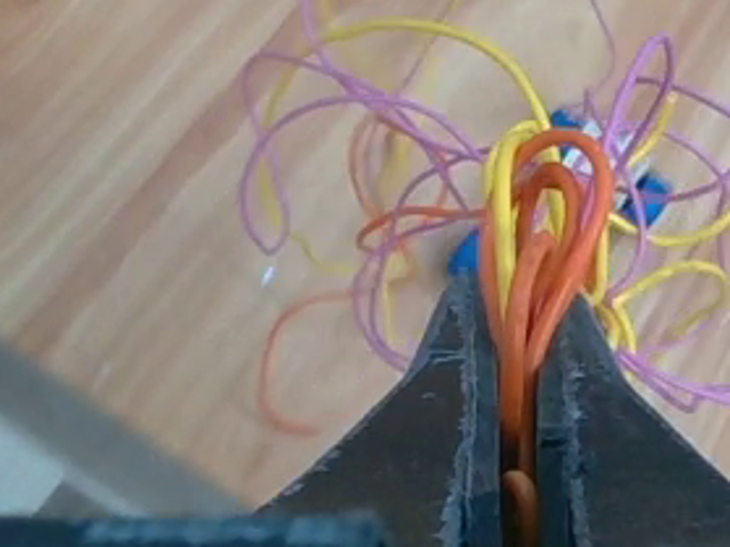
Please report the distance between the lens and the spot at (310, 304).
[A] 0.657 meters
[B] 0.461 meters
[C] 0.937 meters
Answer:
B
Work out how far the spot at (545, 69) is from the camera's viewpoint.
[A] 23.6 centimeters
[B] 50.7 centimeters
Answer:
B
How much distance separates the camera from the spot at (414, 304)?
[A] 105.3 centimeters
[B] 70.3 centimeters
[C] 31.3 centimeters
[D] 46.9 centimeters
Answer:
D
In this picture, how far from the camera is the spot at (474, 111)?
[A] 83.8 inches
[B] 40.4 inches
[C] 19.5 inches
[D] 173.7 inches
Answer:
C
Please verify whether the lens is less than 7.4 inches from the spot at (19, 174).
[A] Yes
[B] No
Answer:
B
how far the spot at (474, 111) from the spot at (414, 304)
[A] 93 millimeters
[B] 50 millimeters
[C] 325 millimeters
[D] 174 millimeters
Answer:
A
